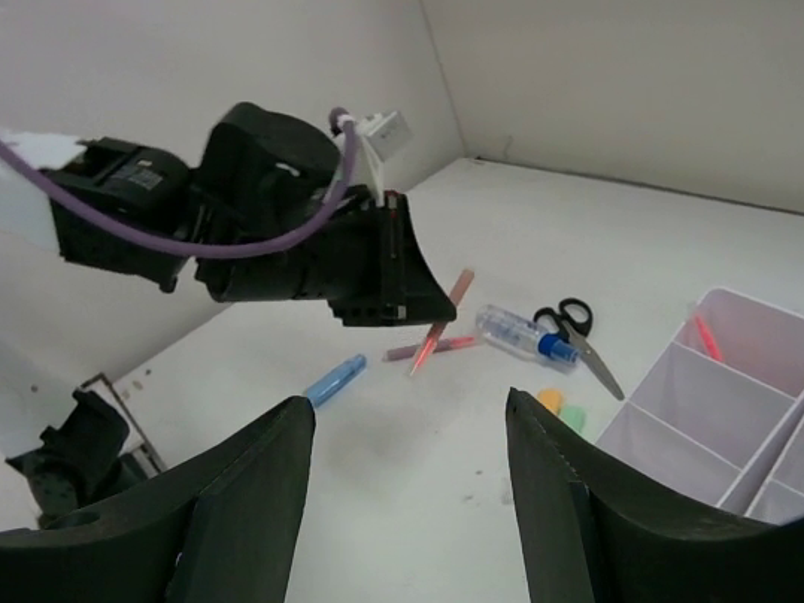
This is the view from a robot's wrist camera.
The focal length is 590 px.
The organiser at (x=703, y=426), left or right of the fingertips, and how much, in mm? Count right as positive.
+214
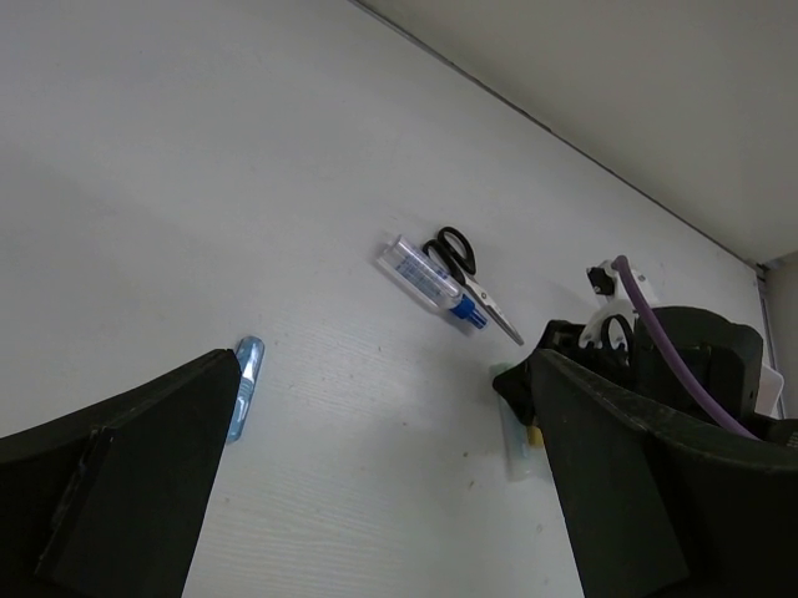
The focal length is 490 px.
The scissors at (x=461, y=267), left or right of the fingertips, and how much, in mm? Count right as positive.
+72
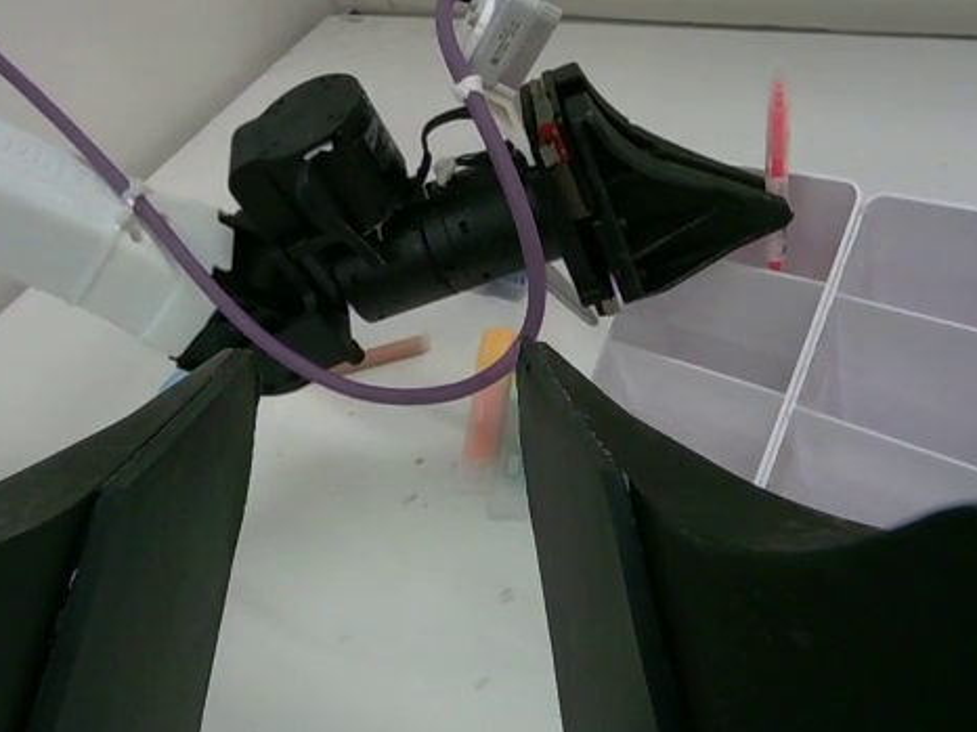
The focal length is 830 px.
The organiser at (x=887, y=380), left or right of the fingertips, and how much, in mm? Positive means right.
+227
